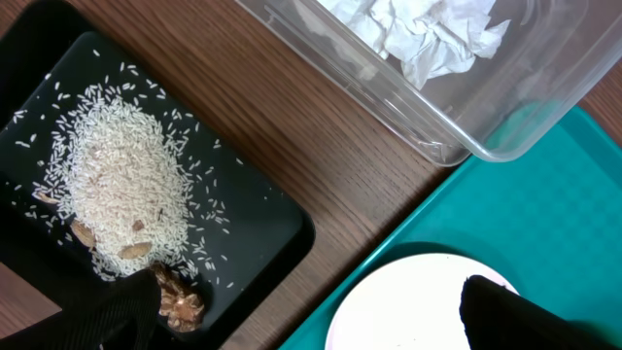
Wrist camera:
Depth estimate for the spot at pixel (68, 101), please.
(a) 7.2 inches
(b) 10.3 inches
(c) 5.1 inches
=> (b)
The spot at pixel (562, 288) to the spot at pixel (318, 109), how far?
(a) 11.1 inches
(b) 24.1 inches
(c) 52.4 inches
(d) 5.1 inches
=> (a)
Using depth, how far is the spot at pixel (43, 168) from the spot at pixel (68, 101)?
(a) 2.5 inches
(b) 3.7 inches
(c) 5.5 inches
=> (a)
From where the camera stands, is the spot at pixel (86, 310) or the spot at pixel (43, 168) closer?
(a) the spot at pixel (86, 310)
(b) the spot at pixel (43, 168)
=> (a)
